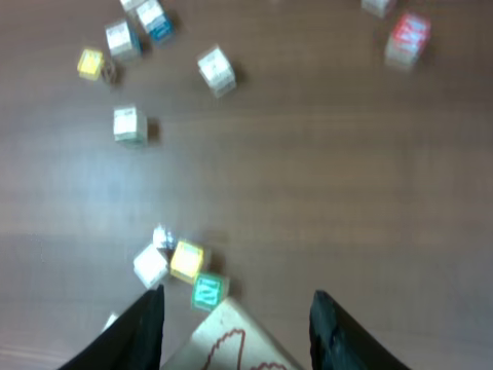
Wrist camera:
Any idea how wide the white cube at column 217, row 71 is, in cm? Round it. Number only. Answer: 3
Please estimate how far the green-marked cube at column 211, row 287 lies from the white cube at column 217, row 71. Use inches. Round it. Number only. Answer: 9
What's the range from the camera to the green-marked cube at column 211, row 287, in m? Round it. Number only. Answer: 0.33
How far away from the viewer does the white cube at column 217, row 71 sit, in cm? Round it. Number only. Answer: 38
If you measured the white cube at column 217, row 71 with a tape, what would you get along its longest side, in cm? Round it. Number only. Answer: 5
